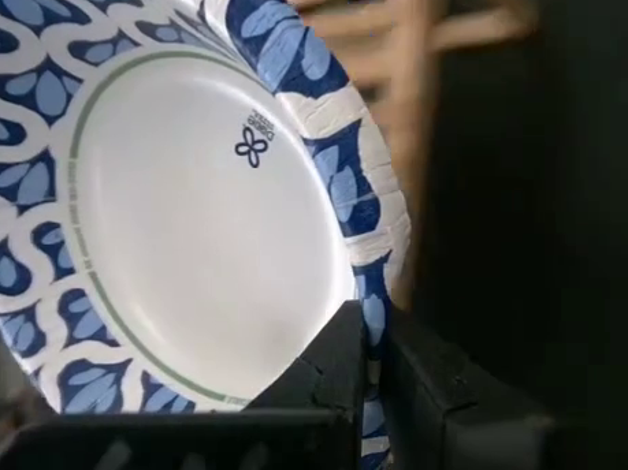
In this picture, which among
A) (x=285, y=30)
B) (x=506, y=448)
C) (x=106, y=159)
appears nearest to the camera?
(x=506, y=448)

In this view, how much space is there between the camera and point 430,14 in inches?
9.23

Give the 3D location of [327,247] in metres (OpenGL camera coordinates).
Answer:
(0.004, -0.004, -0.138)

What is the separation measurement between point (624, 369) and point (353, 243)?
254 mm

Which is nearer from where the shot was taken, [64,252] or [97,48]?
[97,48]

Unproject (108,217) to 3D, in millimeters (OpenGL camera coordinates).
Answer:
(-82, 7, -180)

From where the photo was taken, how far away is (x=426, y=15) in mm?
233

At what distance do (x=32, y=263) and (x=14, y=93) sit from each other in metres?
0.062

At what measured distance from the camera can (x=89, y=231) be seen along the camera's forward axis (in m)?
0.181

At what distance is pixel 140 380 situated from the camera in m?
0.172

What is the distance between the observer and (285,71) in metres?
0.093

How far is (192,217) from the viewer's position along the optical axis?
0.548 ft

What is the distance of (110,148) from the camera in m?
0.172

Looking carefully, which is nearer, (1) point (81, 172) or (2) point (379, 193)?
(2) point (379, 193)

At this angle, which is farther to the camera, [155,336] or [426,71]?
[426,71]

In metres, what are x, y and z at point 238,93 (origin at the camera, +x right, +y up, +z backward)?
(-0.024, 0.046, -0.145)

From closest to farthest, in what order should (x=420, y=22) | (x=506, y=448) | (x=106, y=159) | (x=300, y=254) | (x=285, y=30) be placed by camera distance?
(x=506, y=448) → (x=285, y=30) → (x=300, y=254) → (x=106, y=159) → (x=420, y=22)

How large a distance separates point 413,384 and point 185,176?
12.3cm

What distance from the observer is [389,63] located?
23.6 cm

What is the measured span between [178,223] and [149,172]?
0.87 inches

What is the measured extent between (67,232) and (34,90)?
0.054 meters

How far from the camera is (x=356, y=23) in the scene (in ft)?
0.824

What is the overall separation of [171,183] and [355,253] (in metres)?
0.099
